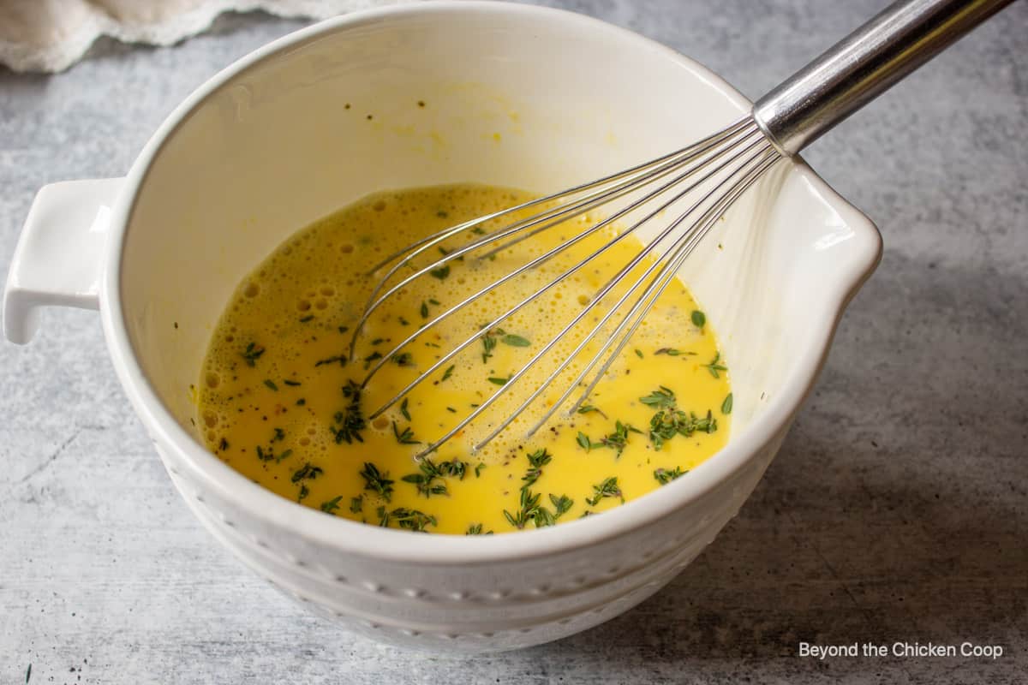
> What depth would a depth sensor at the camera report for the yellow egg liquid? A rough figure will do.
~17 inches
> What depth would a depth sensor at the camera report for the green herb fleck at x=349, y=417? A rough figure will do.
~18 inches
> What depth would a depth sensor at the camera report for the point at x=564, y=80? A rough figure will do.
~19 inches
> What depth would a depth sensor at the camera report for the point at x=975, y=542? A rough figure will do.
~18 inches
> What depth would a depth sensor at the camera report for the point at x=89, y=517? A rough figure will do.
~18 inches
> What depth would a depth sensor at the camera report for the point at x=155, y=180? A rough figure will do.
~16 inches
